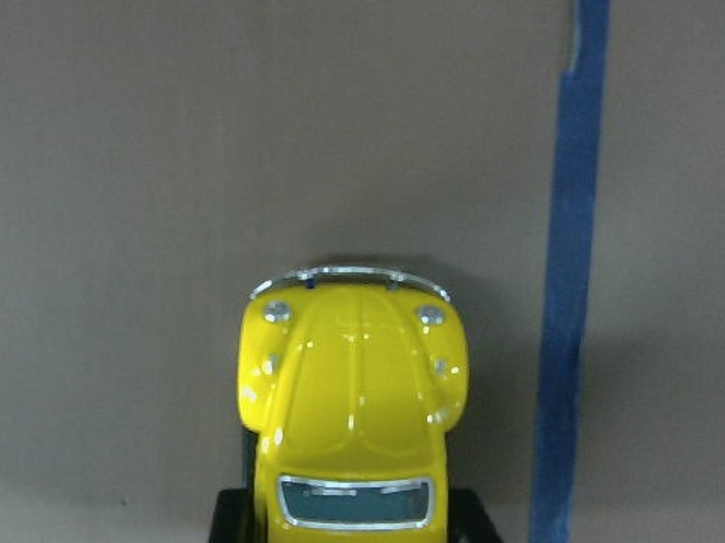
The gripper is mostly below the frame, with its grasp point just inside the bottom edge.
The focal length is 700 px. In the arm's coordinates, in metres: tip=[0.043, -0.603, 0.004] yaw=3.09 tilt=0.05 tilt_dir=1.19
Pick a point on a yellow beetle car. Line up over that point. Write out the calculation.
Yellow beetle car: at (352, 367)
Where the gripper would land: (345, 530)
Error right in the image ≈ 0.001 m
Error up in the image ≈ 0.041 m
Image right, in the arm's axes = (cos(yaw), sin(yaw)) = (cos(3.09), sin(3.09)) = (-0.999, 0.052)
Image up, in the arm's axes = (-sin(yaw), cos(yaw)) = (-0.052, -0.999)
Move = error right × image right + error up × image up = 0.001 × (-0.999, 0.052) + 0.041 × (-0.052, -0.999) = (-0.003, -0.041) m
Target = tip + move = (0.043, -0.603) + (-0.003, -0.041) = (0.040, -0.644) m
Distance to move = √((-0.003)² + (-0.041)²) = 0.041 m
Already lined up (within 0.02 m)? 0.041 ≥ 0.02, so no
